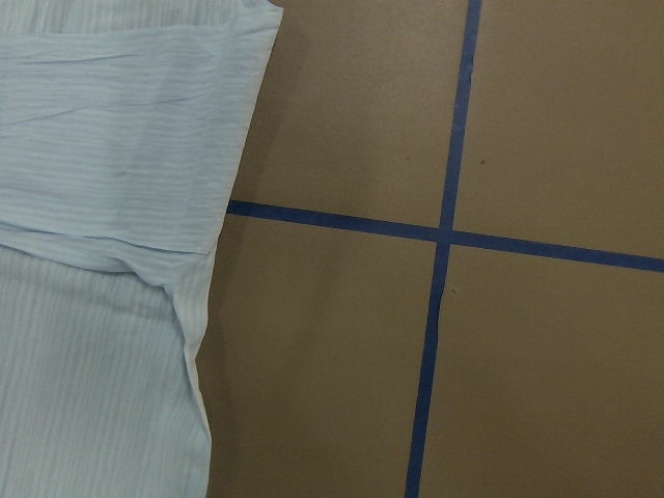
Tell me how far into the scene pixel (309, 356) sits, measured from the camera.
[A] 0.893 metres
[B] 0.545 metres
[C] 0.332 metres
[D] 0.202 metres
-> C
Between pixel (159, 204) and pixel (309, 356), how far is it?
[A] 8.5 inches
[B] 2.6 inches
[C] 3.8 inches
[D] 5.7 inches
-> D
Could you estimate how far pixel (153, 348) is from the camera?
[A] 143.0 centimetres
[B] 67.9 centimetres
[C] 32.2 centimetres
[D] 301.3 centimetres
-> C
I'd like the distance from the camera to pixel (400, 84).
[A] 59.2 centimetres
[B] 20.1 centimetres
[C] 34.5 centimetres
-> C
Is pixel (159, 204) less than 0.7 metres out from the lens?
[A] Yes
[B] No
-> A
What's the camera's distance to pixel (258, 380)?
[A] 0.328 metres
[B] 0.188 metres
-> A
